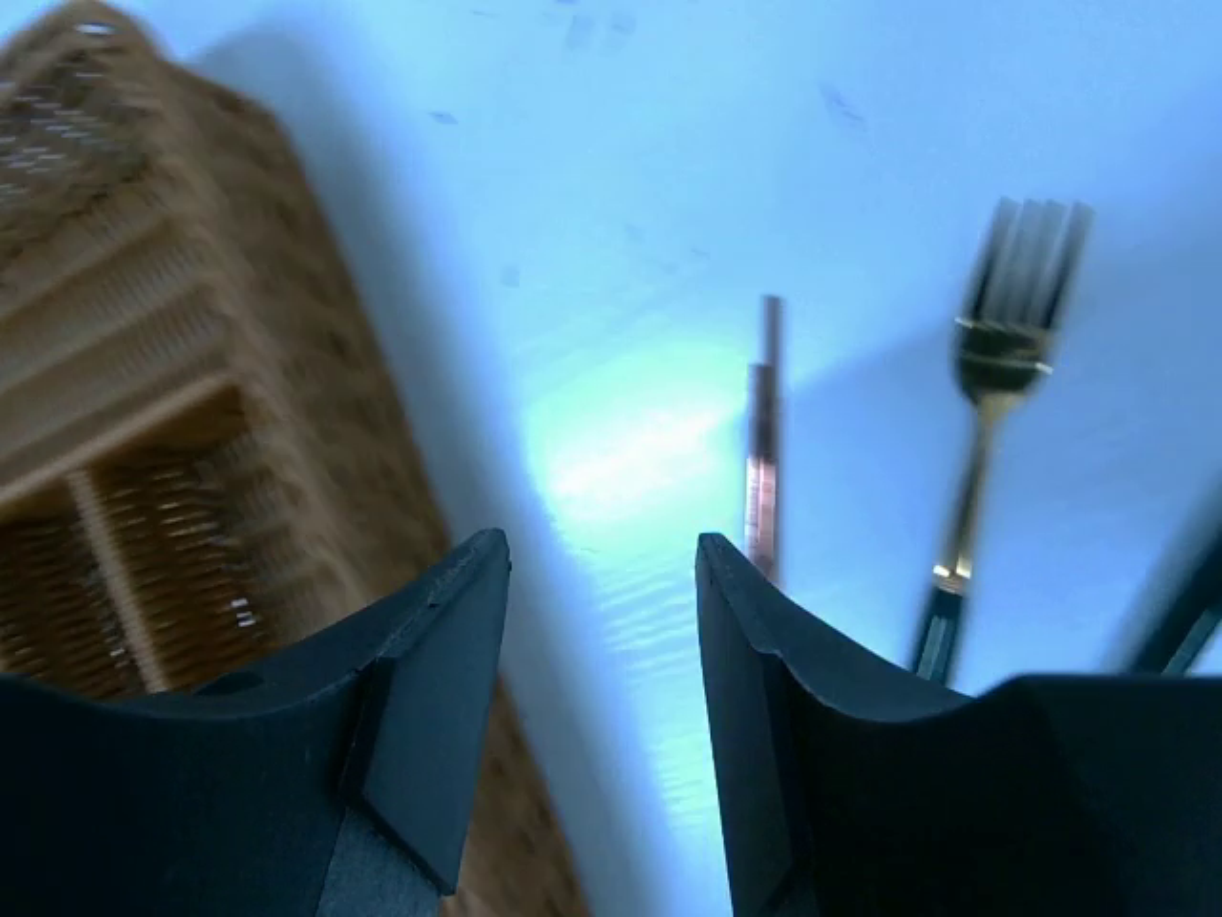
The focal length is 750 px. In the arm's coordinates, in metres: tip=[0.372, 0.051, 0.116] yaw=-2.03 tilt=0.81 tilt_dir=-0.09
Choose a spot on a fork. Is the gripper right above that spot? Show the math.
Fork: pixel (1033, 247)
Where the gripper would land: (724, 474)
Offset right in the picture ≈ 0.086 m
Offset up in the picture ≈ 0.068 m
Picture right, in the arm's axes = (cos(yaw), sin(yaw)) = (cos(-2.03), sin(-2.03)) = (-0.443, -0.896)
Picture up, in the arm's axes = (-sin(yaw), cos(yaw)) = (0.896, -0.443)
Move = offset right * picture right + offset up * picture up = 0.086 * (-0.443, -0.896) + 0.068 * (0.896, -0.443) = (0.023, -0.107) m
New position = tip + move = (0.372, 0.051) + (0.023, -0.107) = (0.395, -0.056) m
Length of the move = sqrt(0.023^2 + (-0.107)^2) = 0.109 m
Lined up (within 0.02 m)? 0.109 >= 0.02, so no
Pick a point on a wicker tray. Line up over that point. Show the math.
Wicker tray: pixel (214, 488)
Where the gripper would land: (724, 474)
Offset right in the picture ≈ -0.205 m
Offset up in the picture ≈ -0.014 m
Picture right, in the arm's axes = (cos(yaw), sin(yaw)) = (cos(-2.03), sin(-2.03)) = (-0.443, -0.896)
Picture up, in the arm's axes = (-sin(yaw), cos(yaw)) = (0.896, -0.443)
Move = offset right * picture right + offset up * picture up = -0.205 * (-0.443, -0.896) + (-0.014) * (0.896, -0.443) = (0.078, 0.190) m
New position = tip + move = (0.372, 0.051) + (0.078, 0.190) = (0.450, 0.241) m
Length of the move = sqrt(0.078^2 + 0.190^2) = 0.205 m
Lined up before the move (within 0.02 m)? 0.205 >= 0.02, so no
